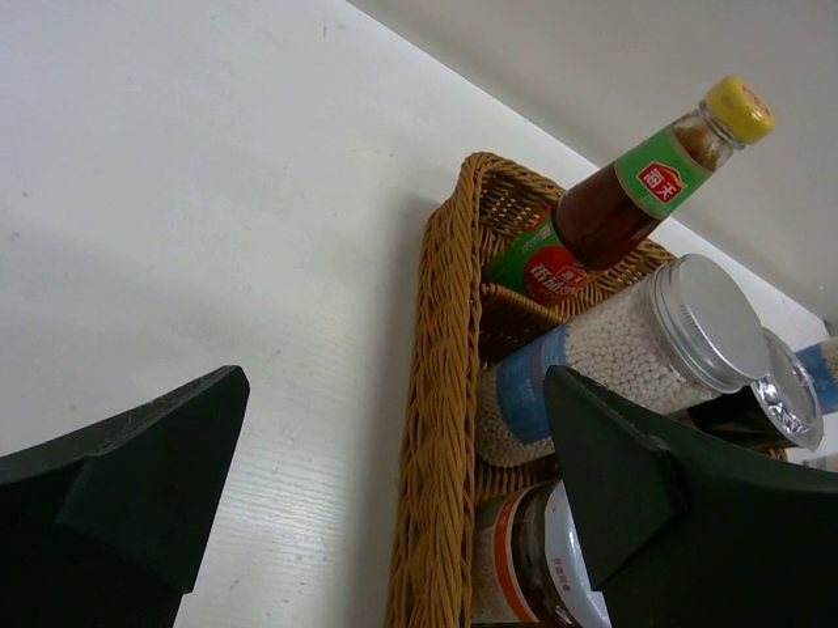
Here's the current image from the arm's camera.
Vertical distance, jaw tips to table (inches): 4.8
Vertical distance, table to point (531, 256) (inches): 2.7
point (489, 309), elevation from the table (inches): 1.8
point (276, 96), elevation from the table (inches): 0.0
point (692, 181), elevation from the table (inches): 6.2
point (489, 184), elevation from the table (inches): 1.8
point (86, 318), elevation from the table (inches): 0.0
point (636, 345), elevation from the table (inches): 5.2
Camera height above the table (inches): 9.5
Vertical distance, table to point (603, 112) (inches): 1.6
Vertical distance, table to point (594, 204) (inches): 4.5
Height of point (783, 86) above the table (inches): 6.4
